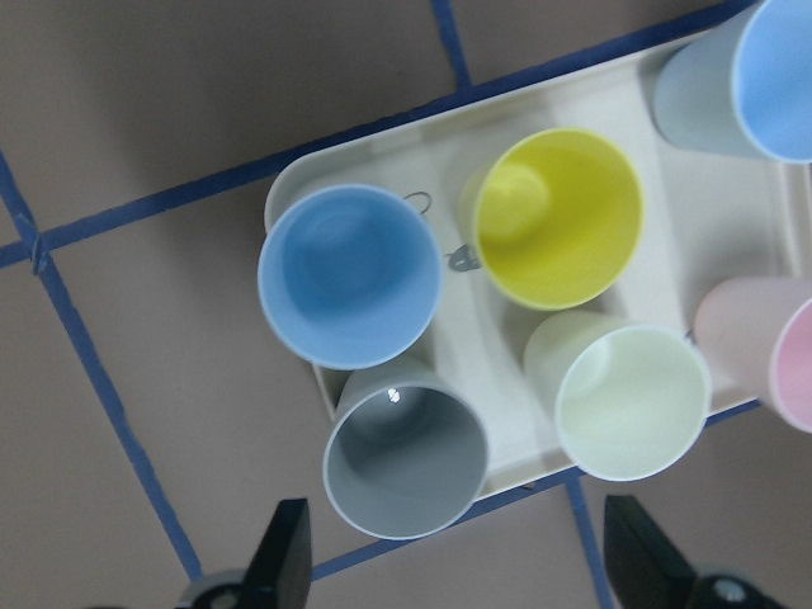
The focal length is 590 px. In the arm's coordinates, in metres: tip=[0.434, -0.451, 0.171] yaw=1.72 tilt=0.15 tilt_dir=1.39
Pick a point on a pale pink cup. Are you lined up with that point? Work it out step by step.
Pale pink cup: pixel (754, 320)
Where the gripper would land: (400, 387)
Gap right in the image: about 0.181 m
Gap up in the image: about 0.023 m
Image right, in the arm's axes = (cos(yaw), sin(yaw)) = (cos(1.72), sin(1.72)) = (-0.149, 0.989)
Image up, in the arm's axes = (-sin(yaw), cos(yaw)) = (-0.989, -0.149)
Move = gap right * image right + gap up * image up = 0.181 * (-0.149, 0.989) + 0.023 * (-0.989, -0.149) = (-0.050, 0.176) m
New position = tip + move = (0.434, -0.451) + (-0.050, 0.176) = (0.384, -0.275) m
Distance to move = sqrt((-0.050)^2 + 0.176^2) = 0.183 m
Lined up (within 0.02 m)? 0.183 >= 0.02, so no
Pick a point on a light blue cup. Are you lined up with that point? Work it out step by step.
Light blue cup: pixel (350, 260)
Where the gripper would land: (400, 387)
Gap right in the image: about -0.020 m
Gap up in the image: about 0.058 m
Image right, in the arm's axes = (cos(yaw), sin(yaw)) = (cos(1.72), sin(1.72)) = (-0.149, 0.989)
Image up, in the arm's axes = (-sin(yaw), cos(yaw)) = (-0.989, -0.149)
Move = gap right * image right + gap up * image up = -0.020 * (-0.149, 0.989) + 0.058 * (-0.989, -0.149) = (-0.054, -0.028) m
New position = tip + move = (0.434, -0.451) + (-0.054, -0.028) = (0.380, -0.479) m
Distance to move = sqrt((-0.054)^2 + (-0.028)^2) = 0.061 m
Lined up (within 0.02 m)? 0.061 >= 0.02, so no
